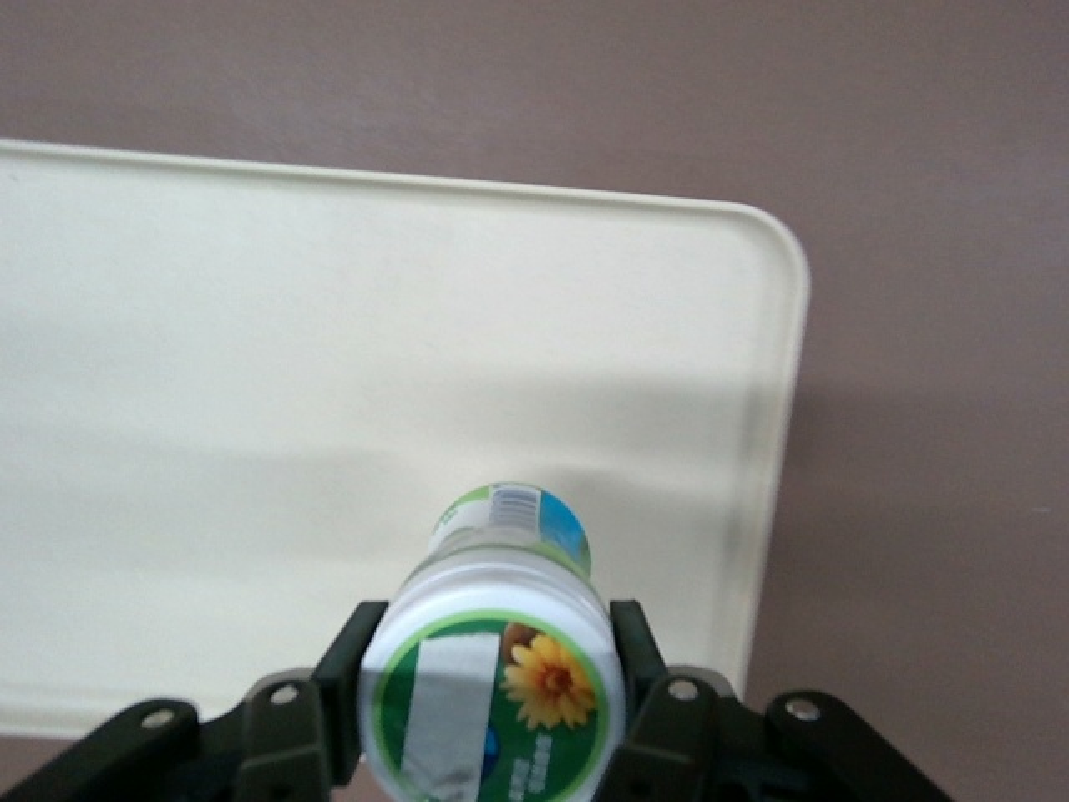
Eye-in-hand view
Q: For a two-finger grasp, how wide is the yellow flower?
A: 1.4 centimetres
